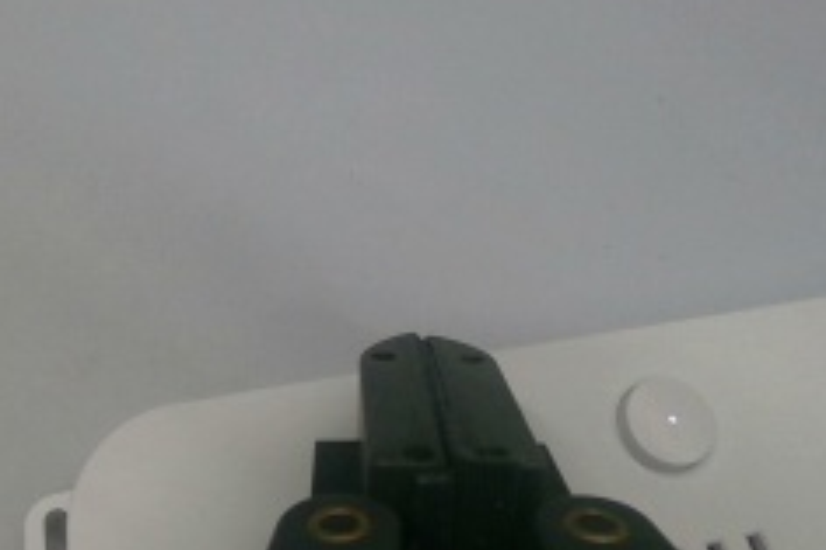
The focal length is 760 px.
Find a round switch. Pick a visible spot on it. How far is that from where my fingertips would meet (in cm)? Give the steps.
Where the fingertips would meet: pixel (395, 397), depth ≈ 11.2 cm
Round switch: pixel (666, 425), depth ≈ 11.8 cm
Ahead = object depth - fingertip depth = 11.8 - 11.2 = 0.6 cm
Right of the fingertips ≈ 4.3 cm
Down from the fingertips ≈ 0.5 cm
Total distance = √(ahead² + right² + down²) = √(0.6² + 4.3² + 0.5²) = 4.4 cm
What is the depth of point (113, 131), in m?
0.176
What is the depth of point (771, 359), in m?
0.127
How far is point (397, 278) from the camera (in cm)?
16.4
